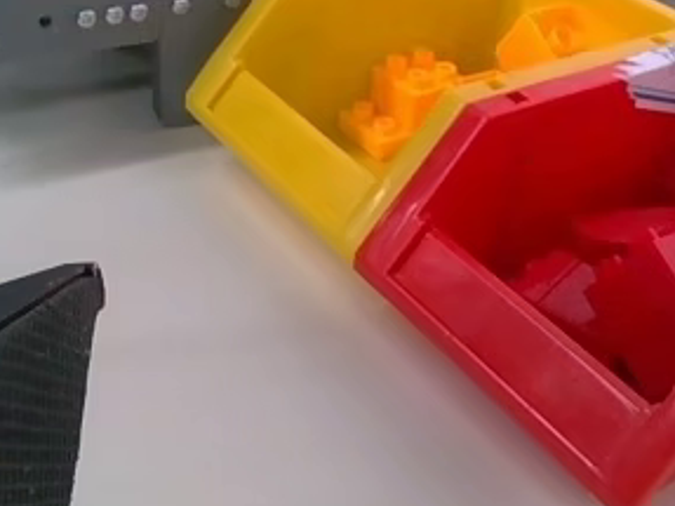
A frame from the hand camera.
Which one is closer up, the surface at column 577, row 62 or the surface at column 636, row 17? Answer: surface at column 577, row 62
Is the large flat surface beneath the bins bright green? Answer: No, it is whitish.
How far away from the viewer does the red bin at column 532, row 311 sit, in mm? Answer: 265
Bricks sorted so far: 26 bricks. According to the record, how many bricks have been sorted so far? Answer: A total of 26 bricks have been sorted so far.
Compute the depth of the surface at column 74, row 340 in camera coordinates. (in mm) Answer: 91
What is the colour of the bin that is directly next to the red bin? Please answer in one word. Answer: Yellow
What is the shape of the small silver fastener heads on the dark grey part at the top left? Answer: Round
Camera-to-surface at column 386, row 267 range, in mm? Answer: 296
